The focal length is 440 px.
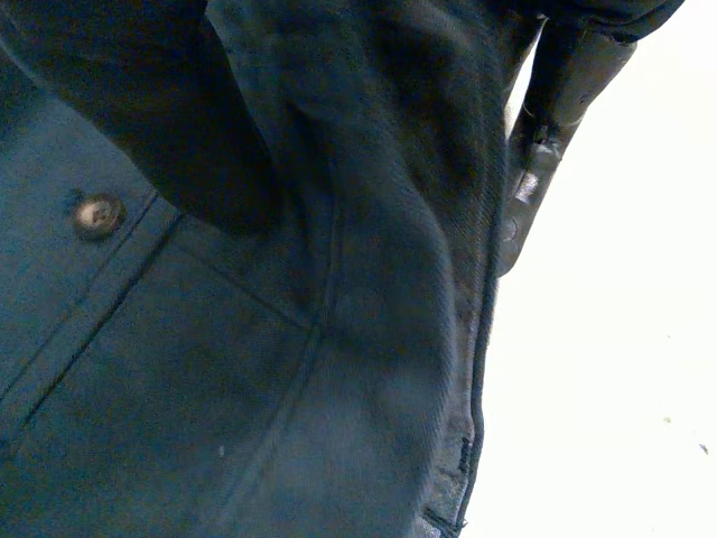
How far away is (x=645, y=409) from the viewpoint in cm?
50.6

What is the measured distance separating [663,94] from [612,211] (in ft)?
0.56

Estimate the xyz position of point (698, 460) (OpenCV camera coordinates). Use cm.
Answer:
(36.6, 20.7, 46.5)

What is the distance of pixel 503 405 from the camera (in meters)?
0.56

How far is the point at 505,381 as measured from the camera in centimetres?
61.6

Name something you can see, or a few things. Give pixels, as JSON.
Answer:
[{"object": "small button", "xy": [96, 216]}]

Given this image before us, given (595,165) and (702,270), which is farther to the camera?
(595,165)

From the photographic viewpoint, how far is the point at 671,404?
0.49 metres

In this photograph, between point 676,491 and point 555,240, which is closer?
point 676,491

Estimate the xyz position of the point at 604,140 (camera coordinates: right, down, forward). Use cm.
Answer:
(35.5, -17.7, 62.2)

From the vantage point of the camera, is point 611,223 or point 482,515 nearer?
point 482,515

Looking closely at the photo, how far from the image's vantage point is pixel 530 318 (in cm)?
62.2

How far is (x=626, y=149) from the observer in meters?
0.60

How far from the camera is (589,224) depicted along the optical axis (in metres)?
0.60

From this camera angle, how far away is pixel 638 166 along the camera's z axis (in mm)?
582

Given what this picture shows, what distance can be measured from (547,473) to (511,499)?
0.480 feet

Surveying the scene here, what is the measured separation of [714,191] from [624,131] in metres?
0.14

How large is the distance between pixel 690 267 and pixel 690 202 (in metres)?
0.08
